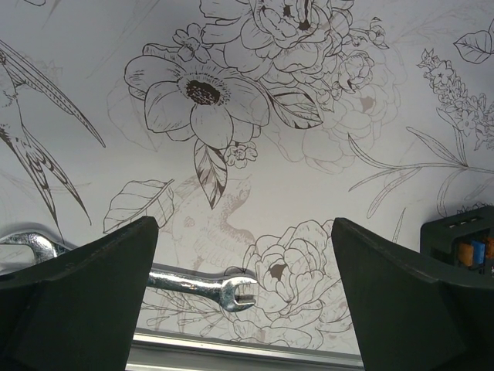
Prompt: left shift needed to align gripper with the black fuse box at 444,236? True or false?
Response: False.

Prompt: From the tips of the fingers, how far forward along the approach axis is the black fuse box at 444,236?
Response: 52mm.

